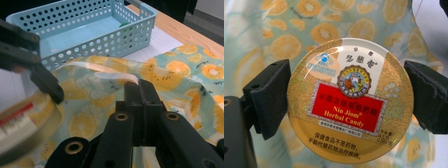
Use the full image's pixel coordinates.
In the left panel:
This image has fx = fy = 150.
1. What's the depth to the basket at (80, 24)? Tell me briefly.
In this image, the depth of the basket at (80, 24) is roughly 46.4 cm.
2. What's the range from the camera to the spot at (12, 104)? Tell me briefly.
Seen from the camera, the spot at (12, 104) lies at a depth of 31.4 cm.
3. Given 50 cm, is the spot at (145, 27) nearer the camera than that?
yes
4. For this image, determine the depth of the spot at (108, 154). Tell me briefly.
The spot at (108, 154) lies at roughly 5.1 cm from the camera.
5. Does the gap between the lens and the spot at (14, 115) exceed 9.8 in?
no
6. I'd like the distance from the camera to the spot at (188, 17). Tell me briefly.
Looking through the camera, the spot at (188, 17) is about 163.2 cm away.
